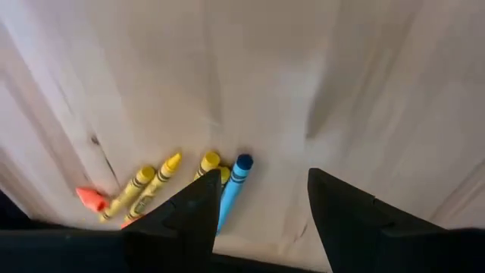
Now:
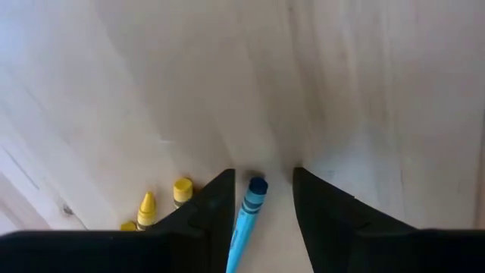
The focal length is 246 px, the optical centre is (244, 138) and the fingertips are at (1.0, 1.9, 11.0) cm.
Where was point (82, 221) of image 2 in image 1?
[106, 154]
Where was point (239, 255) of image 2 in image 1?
[227, 210]
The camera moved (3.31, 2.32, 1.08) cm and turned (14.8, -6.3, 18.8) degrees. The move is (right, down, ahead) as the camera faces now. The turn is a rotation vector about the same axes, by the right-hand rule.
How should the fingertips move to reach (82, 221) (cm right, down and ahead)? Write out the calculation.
Same point in image 1: (106, 154)
Lens distortion: small
Corrected for the turn = (106, 154) rotated by (-14.8, 6.3, -18.8) degrees = (154, 258)
Shift in x = 154 - 82 = 72 px
Pixels from centre = 154 - 244 = -90 px
Depth = (focal length * move right - pixels from centre * move ahead) / shift = (246 * 3.31 - (-90) * 1.08) / 72 = (814.26 - (-97.2)) / 72 = 911.46 / 72 = 12.7 cm
Right of the camera = (x - centre x) * depth / focal length = (82 - 244) * 12.7 / 246 = -8.4 cm
Down from the camera = (y - centre y) * depth / focal length = (221 - 138) * 12.7 / 246 = 4.3 cm
From the fingertips = (right, down, depth) - fingertips = (-8.4, 4.3, 12.7) - (1.0, 1.9, 11.0) = (-9.4, 2.4, 1.7) cm
Would the fingertips close on that exact spot? no
